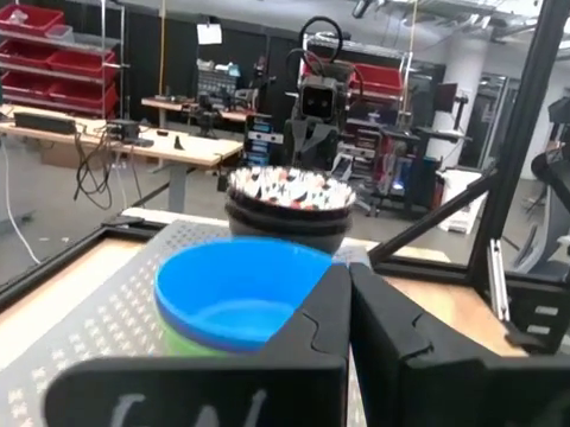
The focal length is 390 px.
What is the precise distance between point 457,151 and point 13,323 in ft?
15.611

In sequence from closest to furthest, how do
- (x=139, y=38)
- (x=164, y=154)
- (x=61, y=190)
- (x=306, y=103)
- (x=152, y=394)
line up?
(x=152, y=394)
(x=306, y=103)
(x=164, y=154)
(x=61, y=190)
(x=139, y=38)

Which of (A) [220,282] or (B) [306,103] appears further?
(B) [306,103]

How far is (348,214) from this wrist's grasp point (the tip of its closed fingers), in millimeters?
239

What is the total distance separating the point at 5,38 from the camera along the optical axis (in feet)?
15.351

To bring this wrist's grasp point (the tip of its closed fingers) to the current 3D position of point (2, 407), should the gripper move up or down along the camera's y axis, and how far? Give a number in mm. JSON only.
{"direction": "down", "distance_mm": 73}

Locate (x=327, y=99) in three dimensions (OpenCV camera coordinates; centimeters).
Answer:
(5.6, -15.1, 50.4)

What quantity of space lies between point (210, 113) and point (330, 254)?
2.412 meters

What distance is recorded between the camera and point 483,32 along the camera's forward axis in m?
4.477

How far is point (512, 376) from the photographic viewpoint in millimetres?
33

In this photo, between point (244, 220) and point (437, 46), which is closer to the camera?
point (244, 220)

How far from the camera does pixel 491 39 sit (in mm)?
4468

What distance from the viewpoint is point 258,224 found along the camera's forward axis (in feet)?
1.045

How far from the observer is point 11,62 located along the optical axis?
15.490 ft

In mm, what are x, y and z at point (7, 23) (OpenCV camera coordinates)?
(-3127, -2158, 4599)

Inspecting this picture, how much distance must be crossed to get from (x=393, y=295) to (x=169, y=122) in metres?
5.048

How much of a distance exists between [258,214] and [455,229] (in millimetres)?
4513

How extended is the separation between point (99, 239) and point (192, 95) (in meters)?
4.635

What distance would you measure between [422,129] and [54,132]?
377.3cm

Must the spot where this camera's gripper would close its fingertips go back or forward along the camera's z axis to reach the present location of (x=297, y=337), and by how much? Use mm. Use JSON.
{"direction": "back", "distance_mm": 43}

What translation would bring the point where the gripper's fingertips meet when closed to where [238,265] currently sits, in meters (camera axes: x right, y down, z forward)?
(-0.051, 0.015, 0.159)

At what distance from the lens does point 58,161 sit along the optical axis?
3.957 m

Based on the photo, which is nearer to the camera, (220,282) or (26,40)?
(220,282)

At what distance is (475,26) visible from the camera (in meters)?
4.501

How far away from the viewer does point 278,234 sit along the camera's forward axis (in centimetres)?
31.7

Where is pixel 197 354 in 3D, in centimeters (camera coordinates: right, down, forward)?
(-4.0, 6.6, 18.2)

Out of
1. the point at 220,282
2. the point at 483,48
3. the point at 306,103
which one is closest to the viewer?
the point at 220,282
